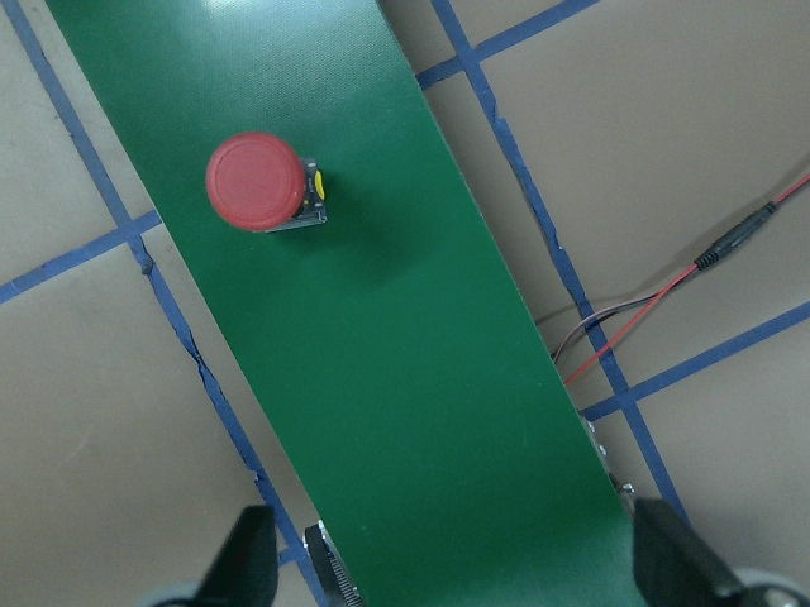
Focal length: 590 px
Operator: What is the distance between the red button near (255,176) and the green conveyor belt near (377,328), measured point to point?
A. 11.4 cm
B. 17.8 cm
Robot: A.
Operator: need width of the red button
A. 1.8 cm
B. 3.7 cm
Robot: B.
